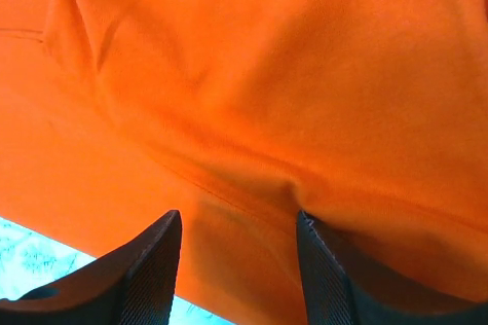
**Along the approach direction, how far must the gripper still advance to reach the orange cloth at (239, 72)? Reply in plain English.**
Along the tool axis, the orange cloth sits beyond the tool tip by 0.036m.

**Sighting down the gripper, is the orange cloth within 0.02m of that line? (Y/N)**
N

